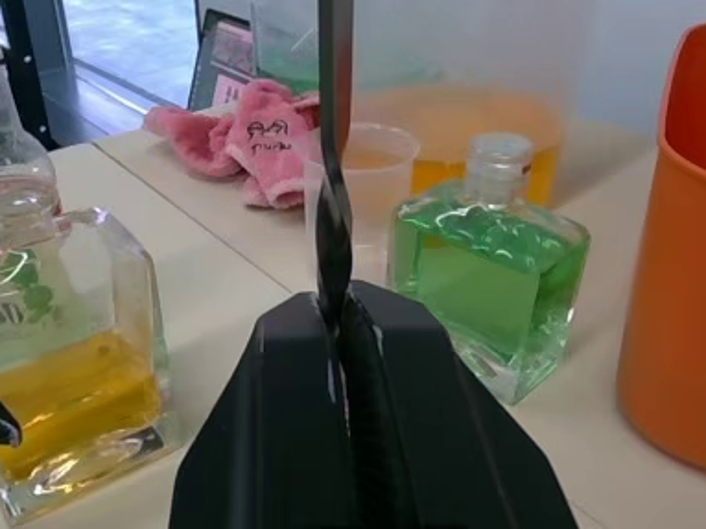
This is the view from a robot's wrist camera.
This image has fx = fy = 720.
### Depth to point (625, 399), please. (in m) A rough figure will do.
~0.37 m

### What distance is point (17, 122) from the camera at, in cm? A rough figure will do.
~32 cm

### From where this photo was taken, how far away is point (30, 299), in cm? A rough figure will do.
~27 cm

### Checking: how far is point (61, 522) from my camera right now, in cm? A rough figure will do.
~31 cm

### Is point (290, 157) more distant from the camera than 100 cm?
No

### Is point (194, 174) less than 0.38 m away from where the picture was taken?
No

